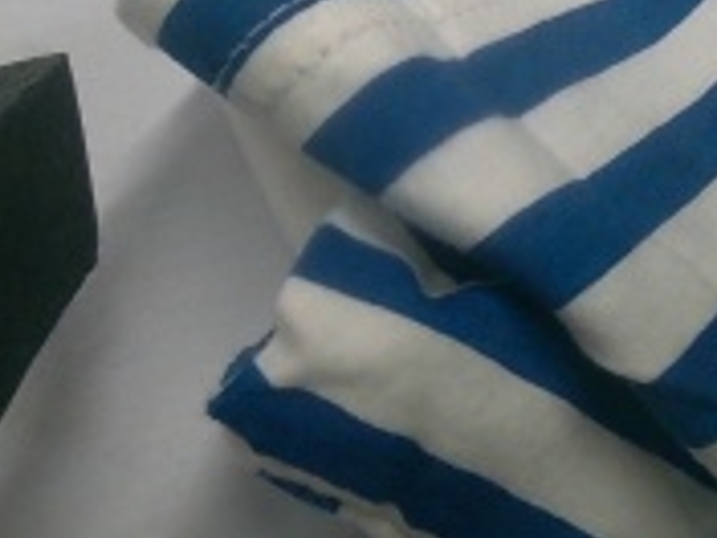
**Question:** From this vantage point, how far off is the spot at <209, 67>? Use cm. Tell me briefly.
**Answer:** Measured from the camera, the spot at <209, 67> is 8.6 centimeters away.

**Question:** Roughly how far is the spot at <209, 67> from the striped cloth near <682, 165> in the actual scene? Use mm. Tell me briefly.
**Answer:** The Euclidean distance from the spot at <209, 67> to the striped cloth near <682, 165> measures 53 millimeters.

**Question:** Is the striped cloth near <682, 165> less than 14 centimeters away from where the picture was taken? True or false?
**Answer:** true

